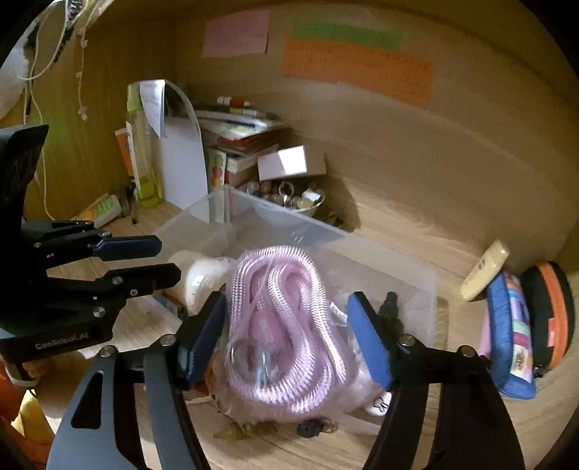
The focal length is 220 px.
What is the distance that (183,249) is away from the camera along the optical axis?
0.724 feet

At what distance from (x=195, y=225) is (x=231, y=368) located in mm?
172

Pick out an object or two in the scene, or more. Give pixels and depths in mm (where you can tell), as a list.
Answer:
- blue pouch (507, 325)
- orange-and-black case (550, 311)
- small white box (290, 163): 264 mm
- white cup-like container (203, 275): 167 mm

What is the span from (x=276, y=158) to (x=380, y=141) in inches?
5.49

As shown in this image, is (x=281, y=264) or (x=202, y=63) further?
(x=202, y=63)

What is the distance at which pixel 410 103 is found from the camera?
205 mm

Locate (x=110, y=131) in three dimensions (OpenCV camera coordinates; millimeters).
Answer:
(-318, -201, 277)

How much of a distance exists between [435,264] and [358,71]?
0.302 m

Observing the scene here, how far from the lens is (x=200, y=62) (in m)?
0.299

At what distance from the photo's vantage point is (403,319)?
201 mm

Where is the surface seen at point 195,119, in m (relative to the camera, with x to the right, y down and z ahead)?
(-0.103, -0.140, 0.215)

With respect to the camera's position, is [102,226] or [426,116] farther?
[102,226]

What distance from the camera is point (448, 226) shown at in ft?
0.850

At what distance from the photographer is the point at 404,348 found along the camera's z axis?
69 millimetres

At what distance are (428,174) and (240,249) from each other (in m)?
0.269

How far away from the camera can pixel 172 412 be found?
0.136ft

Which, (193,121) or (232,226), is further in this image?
(232,226)

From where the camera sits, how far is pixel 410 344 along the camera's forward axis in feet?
0.230
